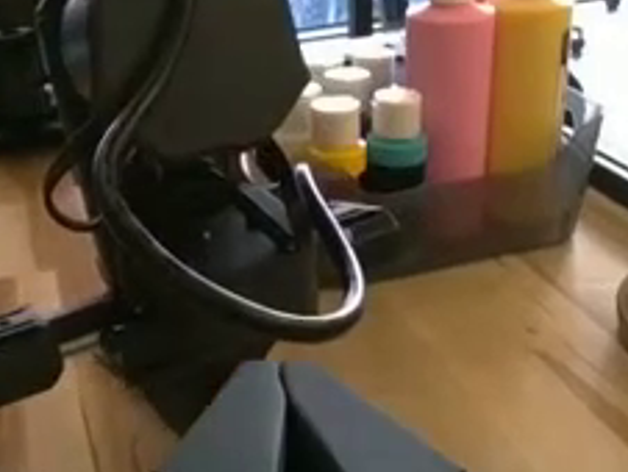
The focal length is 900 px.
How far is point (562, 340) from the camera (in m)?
0.46
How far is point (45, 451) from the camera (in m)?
0.41
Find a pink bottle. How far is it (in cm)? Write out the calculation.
Pixel: (451, 26)
Opposite edges: (407, 69), (490, 69)
Apparent size = 490 - 407 = 83 px
Real size: about 4.6 cm
Distance from the camera = focal length * real size / apparent size = 900 * 4.6 / 83 = 49.9 cm
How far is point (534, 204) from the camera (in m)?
0.52
